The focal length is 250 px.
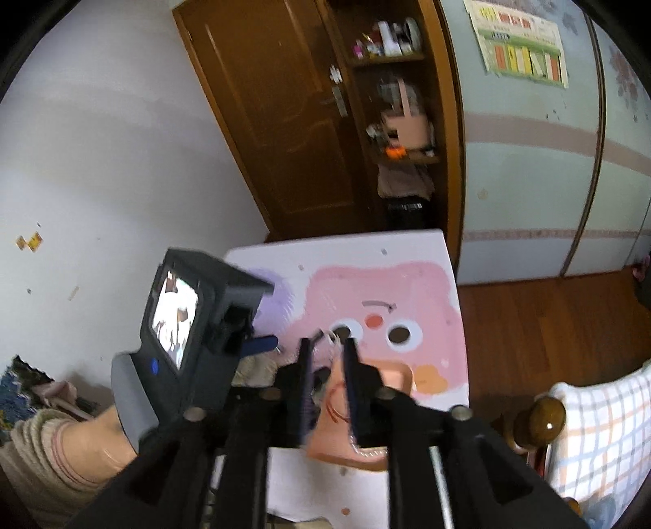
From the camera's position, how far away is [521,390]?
0.76 m

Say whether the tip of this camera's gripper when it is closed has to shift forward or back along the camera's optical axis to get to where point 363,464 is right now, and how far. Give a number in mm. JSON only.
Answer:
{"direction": "forward", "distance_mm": 162}

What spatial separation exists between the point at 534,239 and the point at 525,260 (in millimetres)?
143

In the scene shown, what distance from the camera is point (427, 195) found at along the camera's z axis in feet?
3.82

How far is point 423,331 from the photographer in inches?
16.97

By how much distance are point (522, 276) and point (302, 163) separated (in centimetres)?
154.0

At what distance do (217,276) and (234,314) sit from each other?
20mm

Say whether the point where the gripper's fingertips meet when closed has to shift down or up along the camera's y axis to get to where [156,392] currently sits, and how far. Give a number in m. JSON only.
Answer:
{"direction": "down", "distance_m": 0.025}

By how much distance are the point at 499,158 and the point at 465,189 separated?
0.20m

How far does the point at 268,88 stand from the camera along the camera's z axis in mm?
1148

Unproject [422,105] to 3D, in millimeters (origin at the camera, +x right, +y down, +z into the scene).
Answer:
(391, -707, 768)

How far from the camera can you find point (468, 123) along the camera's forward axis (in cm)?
63.1

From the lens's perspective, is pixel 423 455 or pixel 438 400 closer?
pixel 423 455

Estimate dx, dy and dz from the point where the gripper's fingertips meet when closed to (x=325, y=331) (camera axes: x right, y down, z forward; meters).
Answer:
(-0.003, 0.064, 0.361)

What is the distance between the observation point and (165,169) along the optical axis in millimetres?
976

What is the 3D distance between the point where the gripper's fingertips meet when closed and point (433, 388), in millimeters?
314

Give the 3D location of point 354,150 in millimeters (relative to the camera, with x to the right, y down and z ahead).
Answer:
(179, -815, 1408)

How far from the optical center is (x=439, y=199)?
104.6cm

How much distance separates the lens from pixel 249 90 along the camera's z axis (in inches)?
45.46

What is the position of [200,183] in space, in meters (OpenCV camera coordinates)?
(-0.726, -0.560, 1.231)

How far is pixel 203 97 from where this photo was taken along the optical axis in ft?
3.71

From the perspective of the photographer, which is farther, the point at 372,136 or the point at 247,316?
the point at 372,136

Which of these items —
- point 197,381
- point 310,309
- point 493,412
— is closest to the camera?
point 197,381

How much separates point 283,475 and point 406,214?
1212mm

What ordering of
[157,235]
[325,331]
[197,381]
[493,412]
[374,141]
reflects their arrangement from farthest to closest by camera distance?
[374,141] → [157,235] → [493,412] → [325,331] → [197,381]

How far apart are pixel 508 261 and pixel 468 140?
27.72 inches

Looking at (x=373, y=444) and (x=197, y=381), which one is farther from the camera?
(x=197, y=381)
